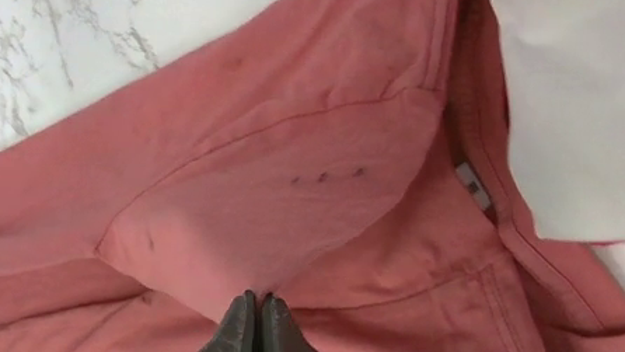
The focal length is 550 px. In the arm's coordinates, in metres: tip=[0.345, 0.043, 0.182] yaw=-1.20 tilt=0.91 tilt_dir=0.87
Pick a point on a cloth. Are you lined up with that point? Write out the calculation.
Cloth: pixel (279, 161)
Going straight down, the gripper lands at: (419, 247)
Error right in the picture: about -0.076 m
Error up in the picture: about 0.046 m
Picture right, in the arm's axes = (cos(yaw), sin(yaw)) = (cos(-1.20), sin(-1.20)) = (0.362, -0.932)
Picture up, in the arm's axes = (-sin(yaw), cos(yaw)) = (0.932, 0.362)
Move = error right * picture right + error up * picture up = -0.076 * (0.362, -0.932) + 0.046 * (0.932, 0.362) = (0.015, 0.087) m
Target = tip + move = (0.345, 0.043) + (0.015, 0.087) = (0.360, 0.130) m
Distance to move = sqrt(0.015^2 + 0.087^2) = 0.088 m
Lined up (within 0.02 m)? 0.088 >= 0.02, so no
